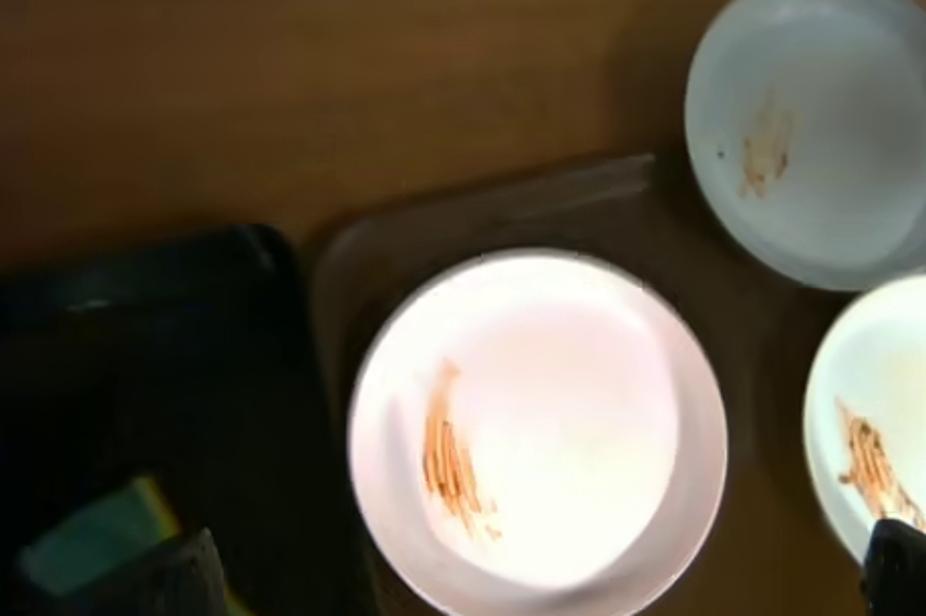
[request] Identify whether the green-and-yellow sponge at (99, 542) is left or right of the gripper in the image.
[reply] Left
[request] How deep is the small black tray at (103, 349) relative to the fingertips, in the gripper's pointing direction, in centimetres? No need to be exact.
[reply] 22 cm
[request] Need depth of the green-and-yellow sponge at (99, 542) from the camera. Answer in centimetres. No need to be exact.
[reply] 30 cm
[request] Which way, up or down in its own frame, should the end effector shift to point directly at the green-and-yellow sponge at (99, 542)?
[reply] Down
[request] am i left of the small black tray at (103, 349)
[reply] No
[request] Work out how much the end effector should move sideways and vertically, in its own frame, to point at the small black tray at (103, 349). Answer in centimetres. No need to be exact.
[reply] Left 23 cm, down 8 cm
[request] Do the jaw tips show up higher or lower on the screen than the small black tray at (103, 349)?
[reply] Lower
